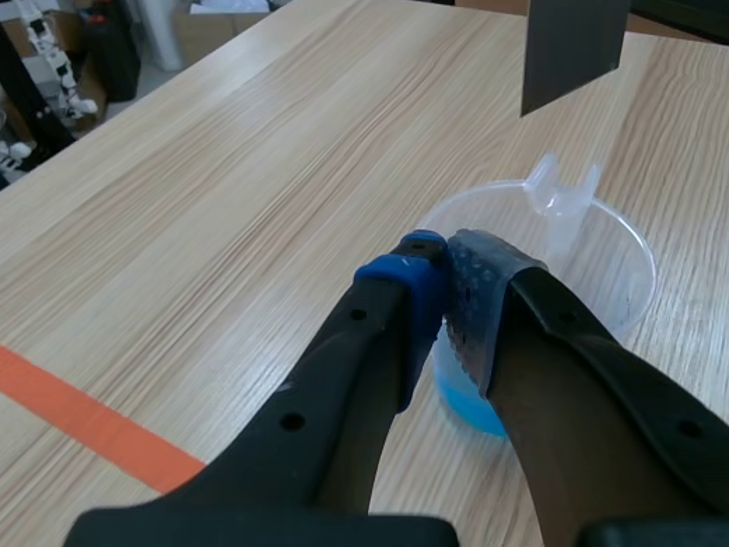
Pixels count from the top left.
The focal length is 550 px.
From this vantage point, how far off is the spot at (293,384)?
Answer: ~0.072 m
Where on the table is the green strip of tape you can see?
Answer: The strip is orange-red, at the lower left
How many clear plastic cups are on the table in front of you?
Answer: Just one
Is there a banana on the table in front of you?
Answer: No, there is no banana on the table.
